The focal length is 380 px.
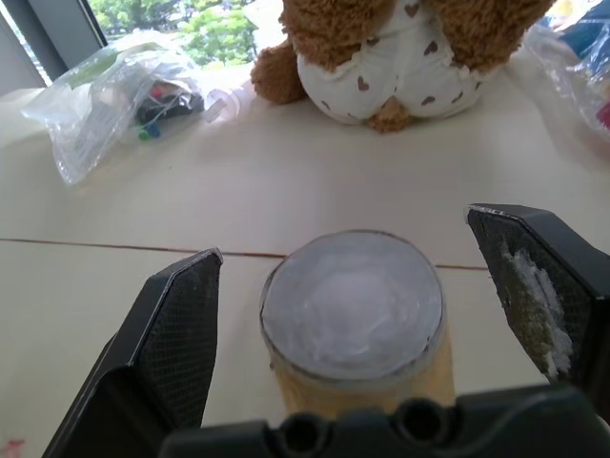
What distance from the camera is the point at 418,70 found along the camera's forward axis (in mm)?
267

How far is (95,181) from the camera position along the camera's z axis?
344 mm

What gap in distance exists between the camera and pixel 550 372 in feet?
0.223

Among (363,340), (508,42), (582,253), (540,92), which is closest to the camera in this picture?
(582,253)

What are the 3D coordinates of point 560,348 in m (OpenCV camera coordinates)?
(0.045, 0.021, 0.064)

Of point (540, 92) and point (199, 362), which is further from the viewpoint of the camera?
point (540, 92)

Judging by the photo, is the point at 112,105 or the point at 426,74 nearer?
the point at 426,74

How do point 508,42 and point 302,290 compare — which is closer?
point 302,290

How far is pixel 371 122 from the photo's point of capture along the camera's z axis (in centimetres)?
32.5

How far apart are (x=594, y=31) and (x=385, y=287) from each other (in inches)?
13.32

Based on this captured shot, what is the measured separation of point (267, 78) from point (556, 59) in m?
0.259

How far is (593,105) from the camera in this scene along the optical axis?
0.265m

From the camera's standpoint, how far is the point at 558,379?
0.066 metres

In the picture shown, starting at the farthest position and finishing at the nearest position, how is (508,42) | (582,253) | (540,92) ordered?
(540,92), (508,42), (582,253)

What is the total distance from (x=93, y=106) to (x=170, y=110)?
84mm

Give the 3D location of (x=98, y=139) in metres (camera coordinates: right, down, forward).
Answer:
(-0.204, -0.090, 0.379)

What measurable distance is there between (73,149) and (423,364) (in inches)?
16.20

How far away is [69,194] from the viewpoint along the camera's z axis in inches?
13.10

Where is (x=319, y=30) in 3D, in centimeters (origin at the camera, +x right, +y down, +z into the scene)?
(1.4, -13.7, 25.7)

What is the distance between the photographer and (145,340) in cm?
6.2

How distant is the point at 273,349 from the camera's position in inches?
3.62

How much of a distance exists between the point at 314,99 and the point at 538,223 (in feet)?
0.901

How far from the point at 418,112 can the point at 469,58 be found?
0.181 ft
